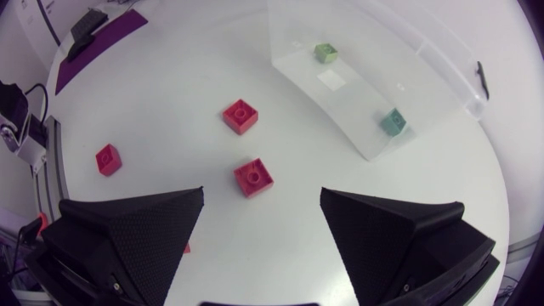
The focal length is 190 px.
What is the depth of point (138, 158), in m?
0.22
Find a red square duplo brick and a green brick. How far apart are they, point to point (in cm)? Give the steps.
Red square duplo brick: pixel (253, 178), depth ≈ 20.6 cm
Green brick: pixel (325, 52), depth ≈ 30.5 cm
Gap across the image ≈ 23.4 cm
Depth gap = 30.5 - 20.6 = 9.9 cm
Straight-line distance = √(gap across the image² + depth gap²) = √(23.4² + 9.9²) = 25.4 cm
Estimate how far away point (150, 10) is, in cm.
43.8
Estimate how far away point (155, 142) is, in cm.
23.4
